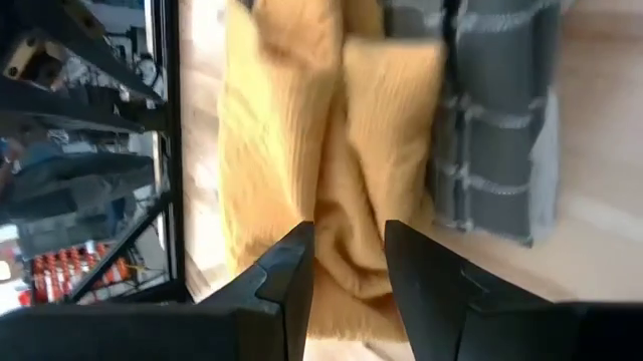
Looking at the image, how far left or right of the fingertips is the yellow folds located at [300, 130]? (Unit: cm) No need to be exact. left by 2 cm
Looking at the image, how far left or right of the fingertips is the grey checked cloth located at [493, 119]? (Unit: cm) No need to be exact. right by 5 cm
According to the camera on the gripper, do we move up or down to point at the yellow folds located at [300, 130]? up
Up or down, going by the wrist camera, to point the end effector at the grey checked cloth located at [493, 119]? up
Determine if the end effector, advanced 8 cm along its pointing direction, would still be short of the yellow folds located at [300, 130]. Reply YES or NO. NO
